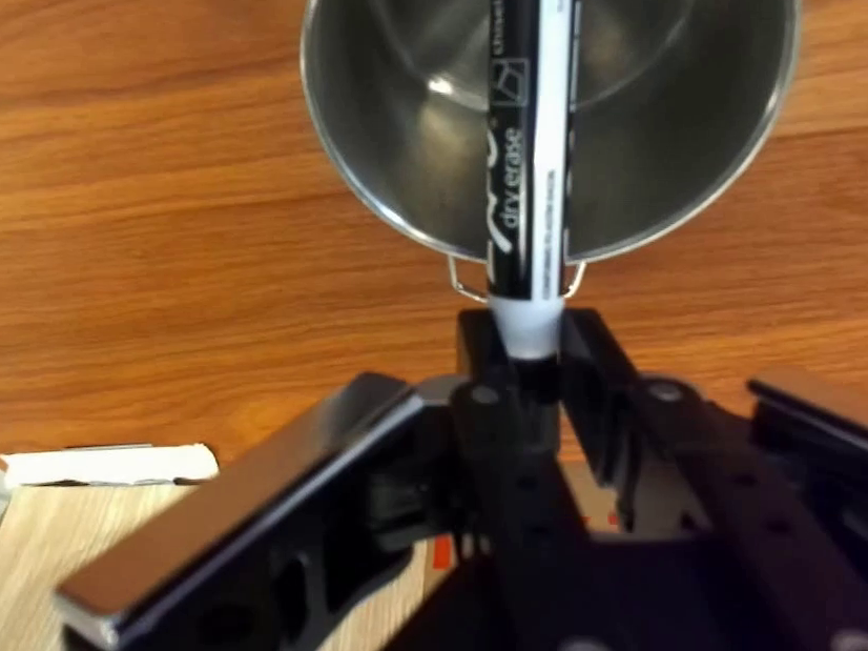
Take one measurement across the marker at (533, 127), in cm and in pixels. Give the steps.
True size ≈ 1.5 cm
Edge pixels: (488, 125), (570, 129)
Apparent size = √((570 - 488)² + (129 - 125)²) = 82 px
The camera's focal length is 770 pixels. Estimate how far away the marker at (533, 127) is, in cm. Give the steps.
Distance = focal length · true size / apparent size = 770 · 1.5 / 82 = 14.1 cm
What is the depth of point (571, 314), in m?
0.158
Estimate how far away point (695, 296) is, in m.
0.258
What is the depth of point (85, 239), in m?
0.278
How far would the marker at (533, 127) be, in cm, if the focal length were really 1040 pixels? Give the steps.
Distance = focal length · true size / apparent size = 1040 · 1.5 / 82 = 19.0 cm
